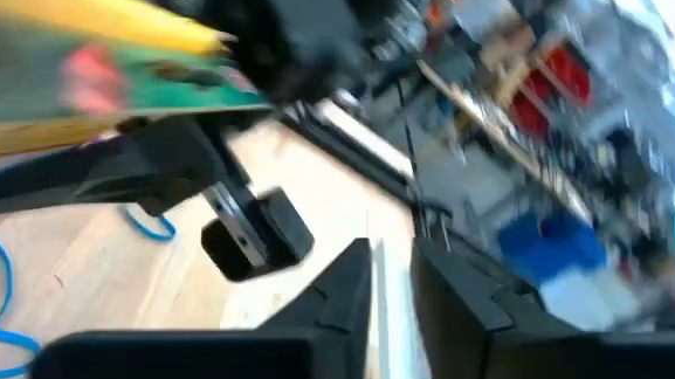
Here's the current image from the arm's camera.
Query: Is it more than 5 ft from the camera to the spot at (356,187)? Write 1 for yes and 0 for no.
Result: 0
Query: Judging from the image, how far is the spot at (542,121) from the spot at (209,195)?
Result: 16.3 ft
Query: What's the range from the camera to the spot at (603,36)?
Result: 12.6 ft
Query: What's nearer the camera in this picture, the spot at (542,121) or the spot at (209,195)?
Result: the spot at (209,195)
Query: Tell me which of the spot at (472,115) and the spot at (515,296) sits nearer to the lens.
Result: the spot at (515,296)
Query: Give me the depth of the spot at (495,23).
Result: 7.4 ft
